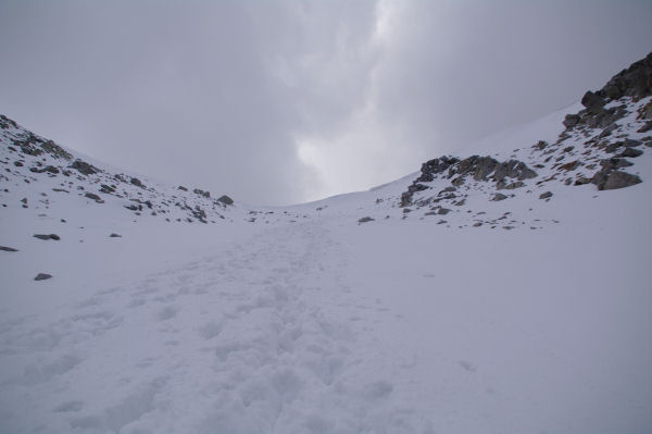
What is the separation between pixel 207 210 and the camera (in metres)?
36.0

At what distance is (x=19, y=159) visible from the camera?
18719mm

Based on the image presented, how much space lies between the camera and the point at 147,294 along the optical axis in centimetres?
625

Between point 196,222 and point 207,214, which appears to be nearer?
point 196,222

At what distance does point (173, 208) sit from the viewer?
26641 mm

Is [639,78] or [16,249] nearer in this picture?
[16,249]

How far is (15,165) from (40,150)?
27.2ft

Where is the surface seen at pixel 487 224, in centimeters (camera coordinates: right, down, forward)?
(765, 36, 1241)

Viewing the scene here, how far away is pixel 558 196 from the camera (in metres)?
13.1

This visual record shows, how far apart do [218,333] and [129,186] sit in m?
32.7

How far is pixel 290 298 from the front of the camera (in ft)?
21.2

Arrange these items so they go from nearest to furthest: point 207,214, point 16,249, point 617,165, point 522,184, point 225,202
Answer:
point 16,249, point 617,165, point 522,184, point 207,214, point 225,202

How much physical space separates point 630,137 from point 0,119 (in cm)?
4987

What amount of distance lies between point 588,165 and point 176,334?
21.0m

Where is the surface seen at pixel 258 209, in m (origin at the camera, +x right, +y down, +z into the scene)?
(-17.40, -1.95, 67.06)

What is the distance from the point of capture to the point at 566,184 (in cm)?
1417

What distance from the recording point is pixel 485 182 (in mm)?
24125

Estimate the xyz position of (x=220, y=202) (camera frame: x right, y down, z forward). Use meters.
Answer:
(-19.83, -2.64, 49.00)

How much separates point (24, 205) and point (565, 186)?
88.6ft

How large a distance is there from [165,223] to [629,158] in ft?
88.1

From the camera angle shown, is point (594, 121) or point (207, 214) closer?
point (594, 121)

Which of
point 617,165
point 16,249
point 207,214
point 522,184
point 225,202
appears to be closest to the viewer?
point 16,249

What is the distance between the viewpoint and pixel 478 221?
13359 millimetres
